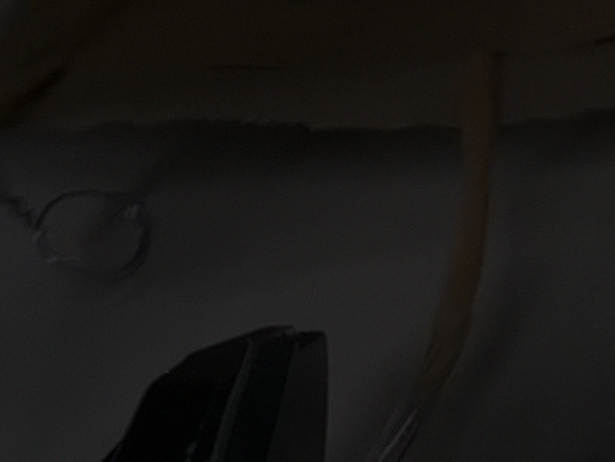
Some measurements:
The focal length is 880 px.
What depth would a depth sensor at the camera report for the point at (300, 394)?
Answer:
around 3 in
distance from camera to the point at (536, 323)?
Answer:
around 5 in
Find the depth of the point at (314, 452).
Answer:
around 4 in
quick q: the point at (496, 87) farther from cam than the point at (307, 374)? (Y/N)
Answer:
Y
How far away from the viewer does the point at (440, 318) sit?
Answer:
around 5 in
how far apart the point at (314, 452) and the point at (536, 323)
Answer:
around 2 in
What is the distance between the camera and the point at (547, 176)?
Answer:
around 6 in
